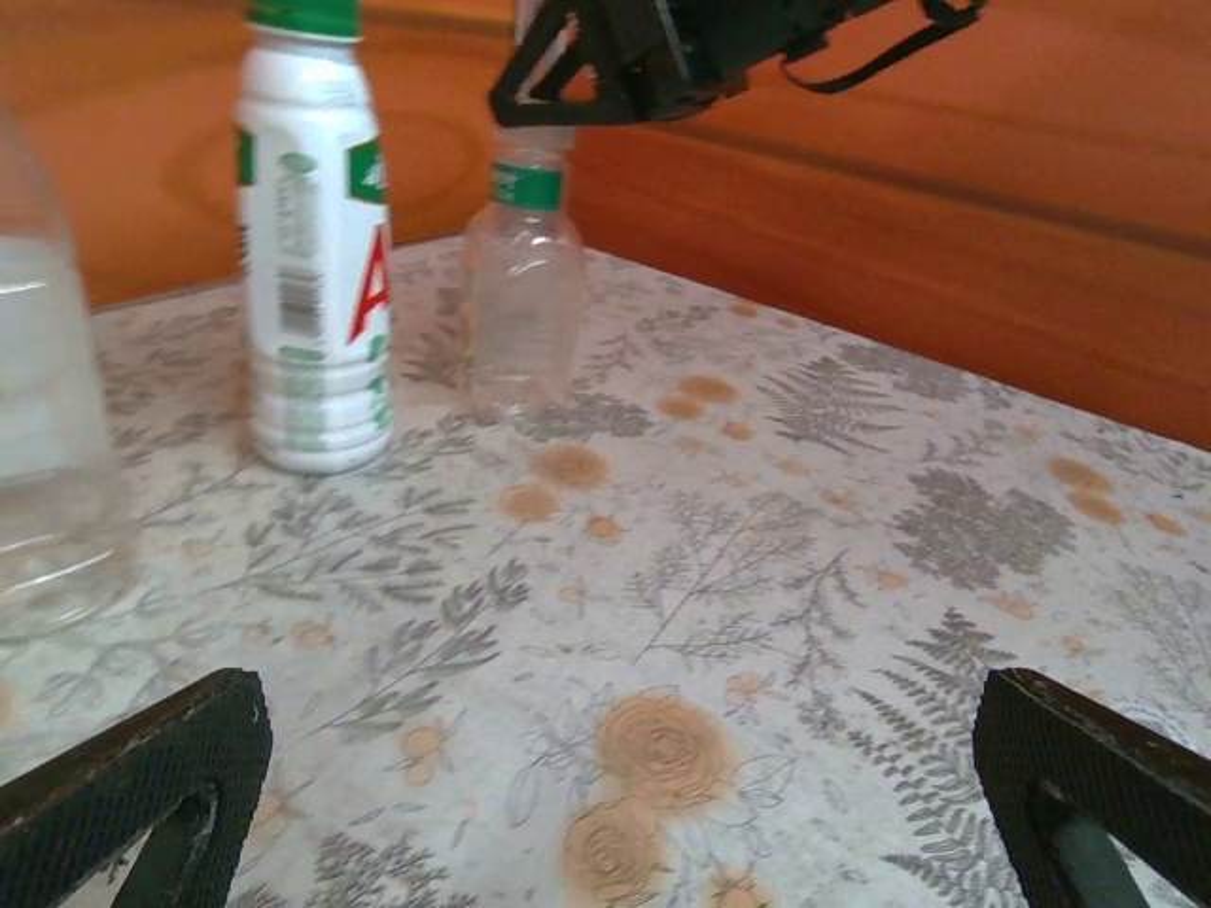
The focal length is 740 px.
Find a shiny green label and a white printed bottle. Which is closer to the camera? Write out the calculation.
Shiny green label: pixel (523, 188), depth ≈ 36.0 cm
White printed bottle: pixel (313, 171), depth ≈ 27.6 cm
Depths: 27.6 < 36.0
Closer: white printed bottle
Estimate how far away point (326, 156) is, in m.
0.276
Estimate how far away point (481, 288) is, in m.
0.382
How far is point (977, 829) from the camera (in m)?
0.233
